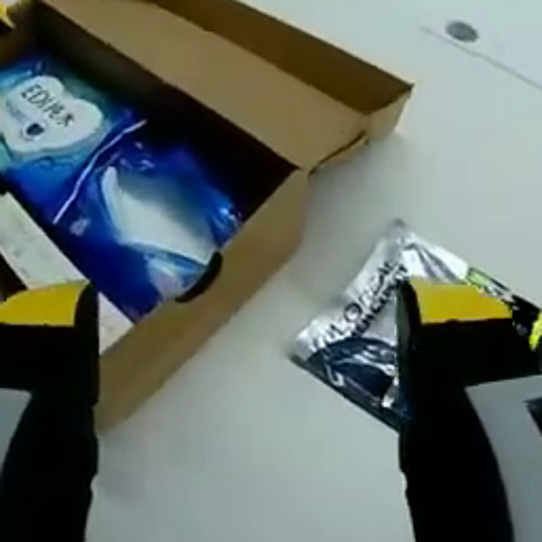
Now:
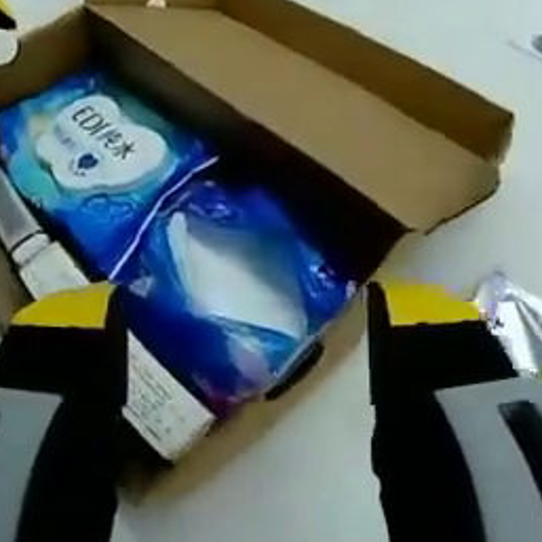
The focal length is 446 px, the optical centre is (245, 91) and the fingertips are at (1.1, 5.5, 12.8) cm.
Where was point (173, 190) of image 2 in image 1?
[106, 148]
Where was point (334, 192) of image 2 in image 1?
[241, 145]
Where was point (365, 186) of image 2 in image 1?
[262, 135]
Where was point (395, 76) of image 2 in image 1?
[307, 56]
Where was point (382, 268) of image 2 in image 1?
[274, 204]
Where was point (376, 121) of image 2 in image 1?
[285, 91]
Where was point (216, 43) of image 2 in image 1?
[149, 28]
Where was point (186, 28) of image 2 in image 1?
[123, 16]
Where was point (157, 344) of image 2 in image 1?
[89, 269]
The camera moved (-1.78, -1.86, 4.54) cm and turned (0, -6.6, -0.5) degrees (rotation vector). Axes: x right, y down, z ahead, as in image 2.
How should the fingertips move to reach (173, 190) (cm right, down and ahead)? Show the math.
Same point in image 1: (106, 148)
Lens distortion: small
With the camera's turn undone = (106, 148) rotated by (0, 6.6, 0.5) degrees = (160, 145)
Disparity in y = 145 - 190 = -45 px
Pixels from centre = 145 - 91 = 54 px
Depth = (focal length · move down - pixels from centre · move ahead) / disparity = (446 · (-1.86) - 54 · 4.54) / (-45) = (-829.56 - 245.16) / (-45) = -1074.72 / (-45) = 23.9 cm
Right of the camera ≈ -4.0 cm
Down from the camera ≈ 5.5 cm
From the fingertips = (right, down, depth) - fingertips = (-4.0, 5.5, 23.9) - (1.1, 5.5, 12.8) = (-5.1, 0.0, 11.1) cm
Between the fingers? no
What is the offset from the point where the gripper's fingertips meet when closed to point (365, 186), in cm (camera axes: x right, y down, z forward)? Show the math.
Same point in image 1: (262, 135)
Lens distortion: too large to triangulate
Depth ≈ 19.2 cm
Right of the camera ≈ 5.4 cm
Down from the camera ≈ 4.3 cm
From the fingertips = (right, down, depth) - fingertips = (5.4, 4.3, 19.2) - (1.1, 5.5, 12.8) = (4.3, -1.2, 6.4) cm
Between the fingers? no
